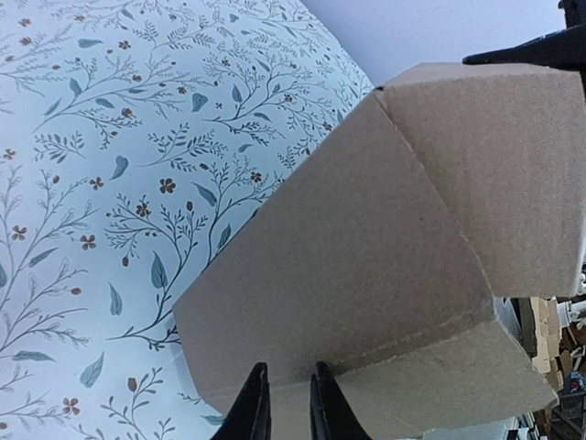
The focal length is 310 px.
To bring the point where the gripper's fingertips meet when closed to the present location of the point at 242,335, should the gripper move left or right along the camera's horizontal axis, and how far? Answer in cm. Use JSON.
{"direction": "left", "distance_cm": 2.3}

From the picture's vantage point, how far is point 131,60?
30.6 cm

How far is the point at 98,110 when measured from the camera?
26.3 centimetres

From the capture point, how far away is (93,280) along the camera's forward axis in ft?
0.70

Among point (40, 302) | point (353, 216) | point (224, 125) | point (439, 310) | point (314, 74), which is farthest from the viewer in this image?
point (314, 74)

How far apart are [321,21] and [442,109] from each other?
77.2 cm

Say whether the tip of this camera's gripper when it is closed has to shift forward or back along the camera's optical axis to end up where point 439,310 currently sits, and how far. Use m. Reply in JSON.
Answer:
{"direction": "back", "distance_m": 0.019}

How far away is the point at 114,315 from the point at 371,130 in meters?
0.23

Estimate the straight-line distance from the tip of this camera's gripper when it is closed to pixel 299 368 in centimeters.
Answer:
1.7

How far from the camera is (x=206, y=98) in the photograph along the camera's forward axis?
352mm

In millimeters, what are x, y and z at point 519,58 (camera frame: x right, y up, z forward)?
(116, 79, 115)

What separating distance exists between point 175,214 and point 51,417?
20.9cm

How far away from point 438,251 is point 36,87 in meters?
0.36

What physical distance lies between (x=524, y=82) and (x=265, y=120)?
35.4 centimetres

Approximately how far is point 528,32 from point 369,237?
2.219 feet

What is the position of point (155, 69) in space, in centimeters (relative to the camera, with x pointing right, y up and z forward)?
(-16.2, 17.5, 32.3)

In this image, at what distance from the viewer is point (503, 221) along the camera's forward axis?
83 mm

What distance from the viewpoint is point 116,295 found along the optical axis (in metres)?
0.22

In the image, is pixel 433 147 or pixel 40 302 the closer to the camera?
pixel 433 147

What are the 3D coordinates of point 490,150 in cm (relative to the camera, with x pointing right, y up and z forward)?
(5.9, 1.9, 7.8)

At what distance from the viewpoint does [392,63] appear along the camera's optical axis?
0.64 metres

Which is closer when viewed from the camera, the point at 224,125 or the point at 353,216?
the point at 353,216

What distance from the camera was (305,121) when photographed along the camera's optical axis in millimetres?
442

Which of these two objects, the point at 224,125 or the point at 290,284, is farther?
the point at 224,125

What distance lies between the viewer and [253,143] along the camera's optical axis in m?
0.37

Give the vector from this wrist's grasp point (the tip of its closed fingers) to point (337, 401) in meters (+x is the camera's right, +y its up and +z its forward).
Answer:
(0.012, 0.006, -0.024)

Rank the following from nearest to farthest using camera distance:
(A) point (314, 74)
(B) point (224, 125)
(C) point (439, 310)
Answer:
(C) point (439, 310), (B) point (224, 125), (A) point (314, 74)
